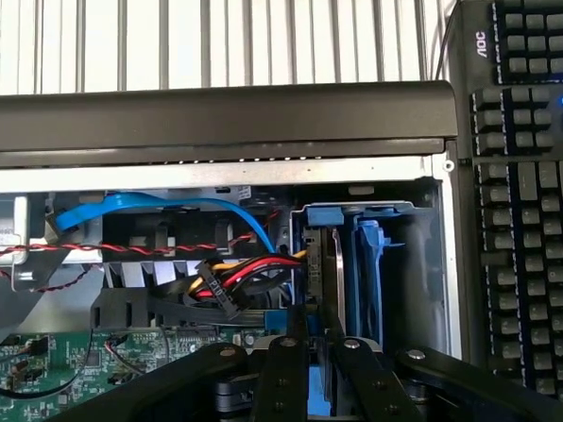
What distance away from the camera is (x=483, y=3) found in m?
0.328

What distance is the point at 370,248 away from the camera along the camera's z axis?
0.652 feet

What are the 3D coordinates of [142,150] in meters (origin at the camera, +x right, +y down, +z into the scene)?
(-0.062, -0.027, 0.166)

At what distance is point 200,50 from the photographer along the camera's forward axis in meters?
0.356

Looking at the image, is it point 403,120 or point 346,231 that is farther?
point 346,231

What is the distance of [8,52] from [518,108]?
47.0 centimetres

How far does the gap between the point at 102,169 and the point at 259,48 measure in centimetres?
24.0

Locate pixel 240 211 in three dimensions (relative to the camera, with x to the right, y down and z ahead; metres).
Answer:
(-0.023, 0.000, 0.211)

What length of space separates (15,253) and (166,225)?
0.079 m

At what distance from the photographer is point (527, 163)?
11.97 inches

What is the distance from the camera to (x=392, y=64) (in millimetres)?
353

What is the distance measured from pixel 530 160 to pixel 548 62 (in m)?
0.084

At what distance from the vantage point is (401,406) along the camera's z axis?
2.93 inches

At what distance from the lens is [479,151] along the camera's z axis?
31.5 centimetres

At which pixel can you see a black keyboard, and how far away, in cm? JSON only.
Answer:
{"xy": [534, 174], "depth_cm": 30.3}

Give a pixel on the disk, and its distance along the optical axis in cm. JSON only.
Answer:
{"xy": [332, 278], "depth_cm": 18.0}

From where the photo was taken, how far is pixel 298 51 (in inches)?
13.97

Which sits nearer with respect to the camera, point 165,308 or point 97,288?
point 165,308

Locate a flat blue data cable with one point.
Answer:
(132,201)

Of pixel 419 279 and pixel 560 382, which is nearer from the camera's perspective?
pixel 419 279
